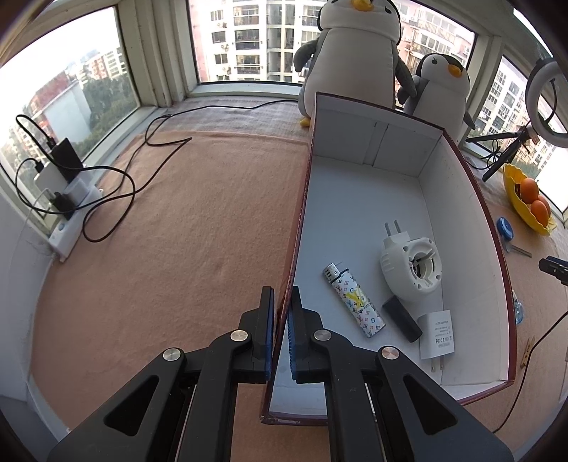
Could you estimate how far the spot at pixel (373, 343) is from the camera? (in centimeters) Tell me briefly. About 17.6cm.
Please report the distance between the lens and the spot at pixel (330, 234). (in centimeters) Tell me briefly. 23.7cm, roughly.
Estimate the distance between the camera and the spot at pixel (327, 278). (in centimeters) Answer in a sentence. I'd estimate 20.5cm.
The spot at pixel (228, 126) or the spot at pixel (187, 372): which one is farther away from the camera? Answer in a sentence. The spot at pixel (228, 126) is the more distant one.
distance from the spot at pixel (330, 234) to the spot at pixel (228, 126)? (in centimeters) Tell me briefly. Looks like 27.6cm.
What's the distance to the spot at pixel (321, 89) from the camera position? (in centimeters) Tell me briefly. 29.8cm, roughly.
